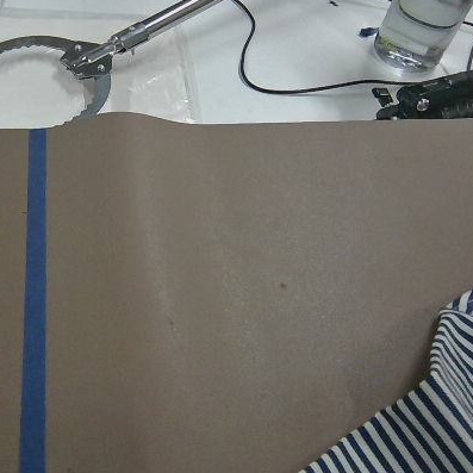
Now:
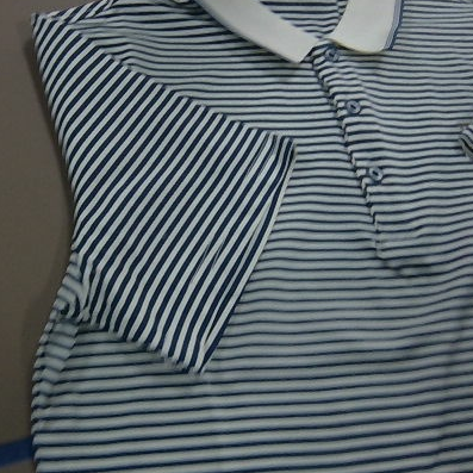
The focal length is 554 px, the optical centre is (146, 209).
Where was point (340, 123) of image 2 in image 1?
out of view
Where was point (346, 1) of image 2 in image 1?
out of view
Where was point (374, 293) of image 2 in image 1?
out of view
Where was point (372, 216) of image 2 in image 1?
out of view
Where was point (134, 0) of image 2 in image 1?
out of view
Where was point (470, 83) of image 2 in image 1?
out of view
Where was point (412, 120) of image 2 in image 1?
out of view
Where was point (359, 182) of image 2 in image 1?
out of view
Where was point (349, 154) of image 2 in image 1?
out of view
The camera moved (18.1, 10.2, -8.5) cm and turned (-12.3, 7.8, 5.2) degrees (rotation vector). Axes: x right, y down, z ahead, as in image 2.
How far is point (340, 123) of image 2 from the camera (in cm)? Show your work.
Same point in image 1: out of view, so can't triangulate
Estimated depth ≈ 36.8 cm
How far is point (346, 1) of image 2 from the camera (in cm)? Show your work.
Same point in image 1: out of view, so can't triangulate
Estimated depth ≈ 42.5 cm
